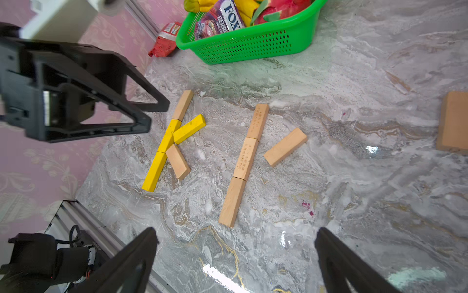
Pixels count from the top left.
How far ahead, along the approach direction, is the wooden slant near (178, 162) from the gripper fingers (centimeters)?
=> 26 cm
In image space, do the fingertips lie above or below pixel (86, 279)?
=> above
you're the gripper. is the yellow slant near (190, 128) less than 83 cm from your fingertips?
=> yes
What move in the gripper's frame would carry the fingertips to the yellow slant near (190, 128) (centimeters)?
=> 11 cm to the left, 6 cm down and 32 cm forward
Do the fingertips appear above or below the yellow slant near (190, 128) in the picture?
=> below
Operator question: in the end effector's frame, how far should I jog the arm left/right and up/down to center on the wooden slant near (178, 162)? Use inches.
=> 5 in to the left and 5 in down
